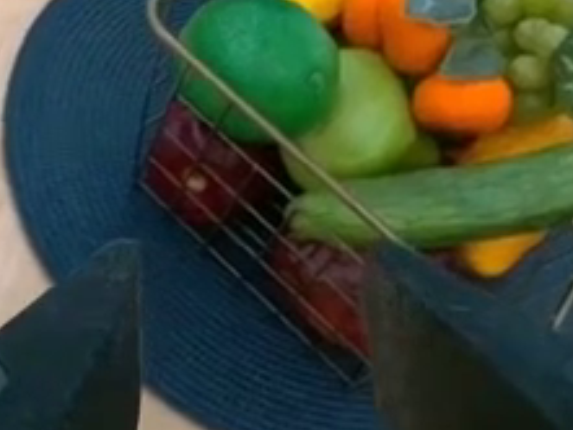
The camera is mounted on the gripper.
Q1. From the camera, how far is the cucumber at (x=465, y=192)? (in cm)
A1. 37.9 cm

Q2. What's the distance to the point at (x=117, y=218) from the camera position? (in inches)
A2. 17.1 in

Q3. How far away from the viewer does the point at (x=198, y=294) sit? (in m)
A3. 0.433 m

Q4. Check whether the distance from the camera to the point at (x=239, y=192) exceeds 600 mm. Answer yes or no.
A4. no

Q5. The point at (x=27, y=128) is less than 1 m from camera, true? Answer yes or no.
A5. yes

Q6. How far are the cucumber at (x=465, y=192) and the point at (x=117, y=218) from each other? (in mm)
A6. 174 mm

